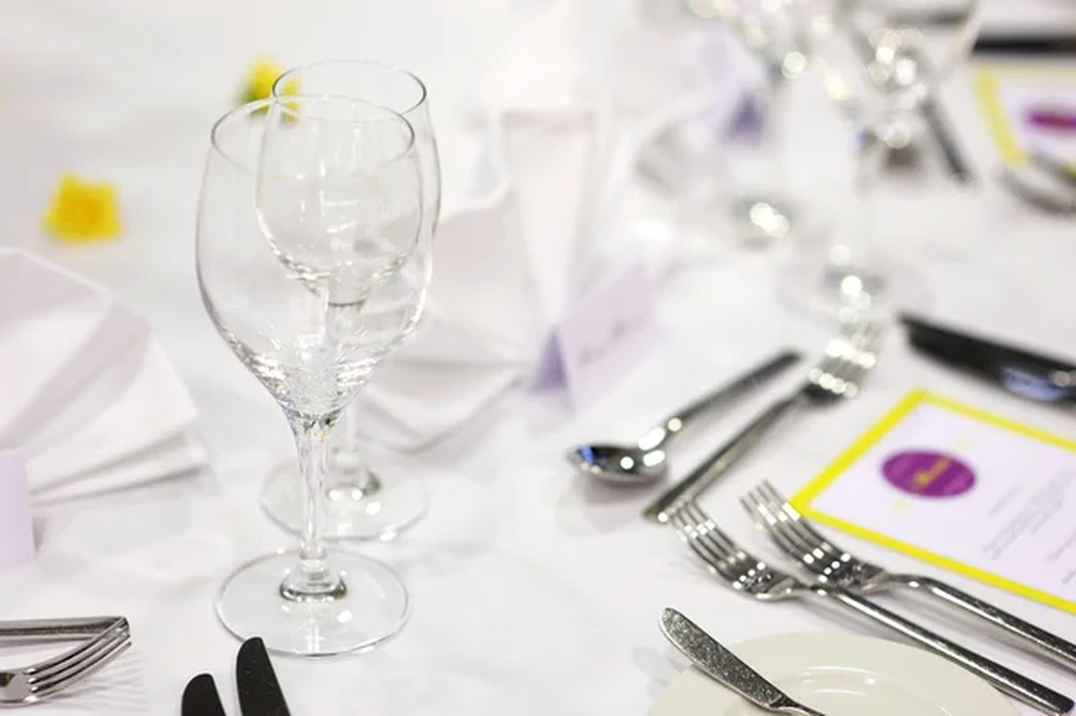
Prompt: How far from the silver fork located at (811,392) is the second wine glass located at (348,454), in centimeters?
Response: 21.1 centimeters

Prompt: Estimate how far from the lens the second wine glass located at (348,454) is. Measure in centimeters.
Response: 89.2 centimeters

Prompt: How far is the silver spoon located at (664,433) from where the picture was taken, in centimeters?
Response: 91.2 centimeters

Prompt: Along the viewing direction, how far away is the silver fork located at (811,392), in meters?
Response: 0.957 meters

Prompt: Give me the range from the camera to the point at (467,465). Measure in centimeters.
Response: 90.1 centimeters

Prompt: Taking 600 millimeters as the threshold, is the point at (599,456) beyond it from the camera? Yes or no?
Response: Yes

